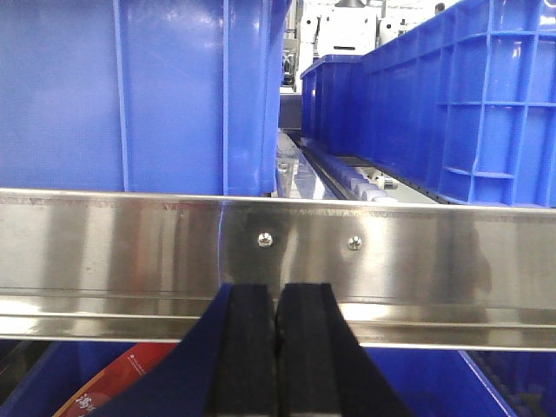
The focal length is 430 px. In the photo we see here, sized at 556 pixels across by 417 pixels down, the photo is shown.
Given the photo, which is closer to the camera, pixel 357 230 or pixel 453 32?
pixel 357 230

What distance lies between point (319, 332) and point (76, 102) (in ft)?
0.800

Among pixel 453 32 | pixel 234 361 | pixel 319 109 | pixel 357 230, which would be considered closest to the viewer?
pixel 234 361

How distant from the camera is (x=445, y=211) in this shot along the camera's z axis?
26.8cm

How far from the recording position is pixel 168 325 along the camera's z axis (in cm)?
27.8

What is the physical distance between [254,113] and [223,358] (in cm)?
21.0

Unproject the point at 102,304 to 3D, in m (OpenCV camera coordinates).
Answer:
(-0.105, 0.074, 0.274)

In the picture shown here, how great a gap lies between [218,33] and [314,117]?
2.190 ft

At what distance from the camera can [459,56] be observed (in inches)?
13.64

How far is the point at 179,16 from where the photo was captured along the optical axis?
259 mm

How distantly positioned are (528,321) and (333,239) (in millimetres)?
142

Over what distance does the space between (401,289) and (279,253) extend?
0.083m

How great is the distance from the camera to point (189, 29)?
26.1cm

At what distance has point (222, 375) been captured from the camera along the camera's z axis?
77mm

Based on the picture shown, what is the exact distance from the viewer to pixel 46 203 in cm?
26.6

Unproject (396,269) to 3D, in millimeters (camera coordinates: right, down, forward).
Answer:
(82, 52, 274)

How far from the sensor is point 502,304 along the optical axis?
279 millimetres

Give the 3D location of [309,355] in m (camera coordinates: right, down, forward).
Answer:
(0.008, 0.032, 0.082)

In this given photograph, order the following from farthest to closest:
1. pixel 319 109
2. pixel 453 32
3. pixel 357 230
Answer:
pixel 319 109 > pixel 453 32 > pixel 357 230

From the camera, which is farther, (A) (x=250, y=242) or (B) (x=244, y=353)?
(A) (x=250, y=242)

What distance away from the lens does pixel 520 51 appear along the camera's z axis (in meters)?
0.305

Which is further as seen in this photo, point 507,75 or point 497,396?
point 497,396

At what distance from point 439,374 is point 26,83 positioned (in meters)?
0.878
